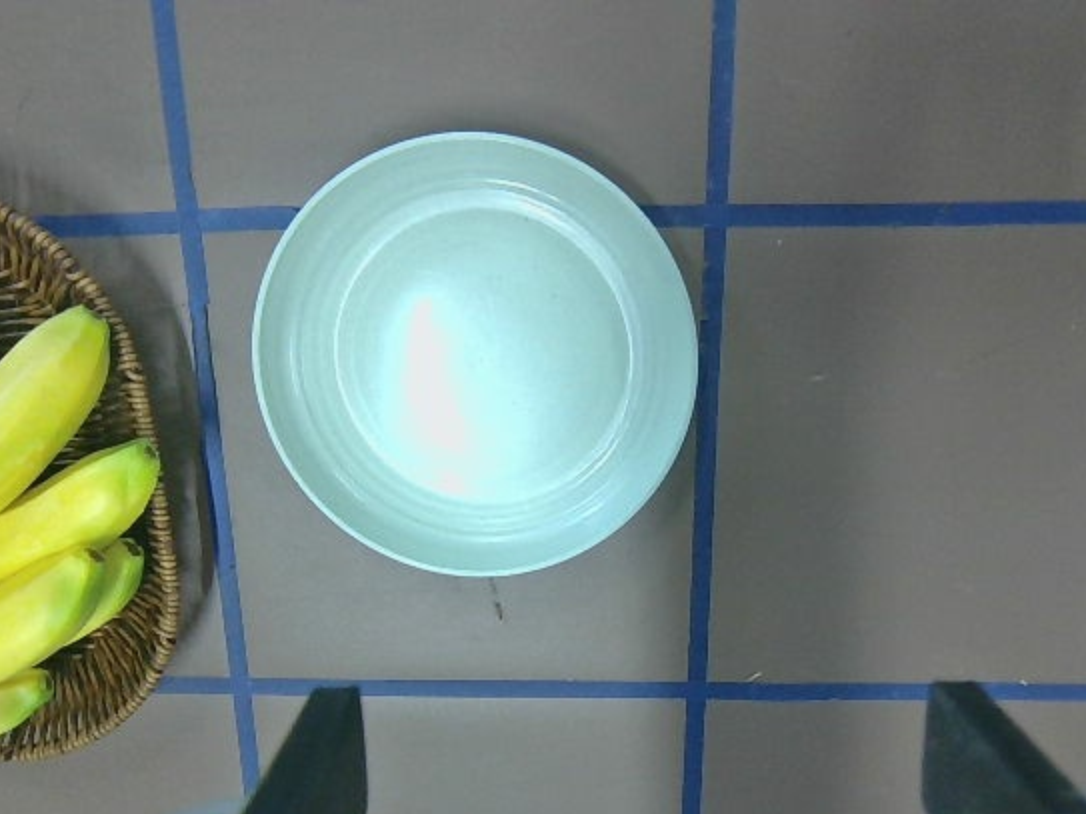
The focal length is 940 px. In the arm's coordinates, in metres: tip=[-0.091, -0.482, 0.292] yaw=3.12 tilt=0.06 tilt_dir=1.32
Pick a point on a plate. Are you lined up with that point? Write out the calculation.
Plate: pixel (477, 335)
Where the gripper would land: (621, 401)
Error right in the image ≈ -0.067 m
Error up in the image ≈ 0.032 m
Image right, in the arm's axes = (cos(yaw), sin(yaw)) = (cos(3.12), sin(3.12)) = (-1.000, 0.022)
Image up, in the arm's axes = (-sin(yaw), cos(yaw)) = (-0.022, -1.000)
Move = error right * image right + error up * image up = -0.067 * (-1.000, 0.022) + 0.032 * (-0.022, -1.000) = (0.066, -0.033) m
Goal = tip + move = (-0.091, -0.482) + (0.066, -0.033) = (-0.025, -0.515) m
Distance to move = sqrt(0.066^2 + (-0.033)^2) = 0.074 m
Lined up (within 0.02 m)? 0.074 >= 0.02, so no
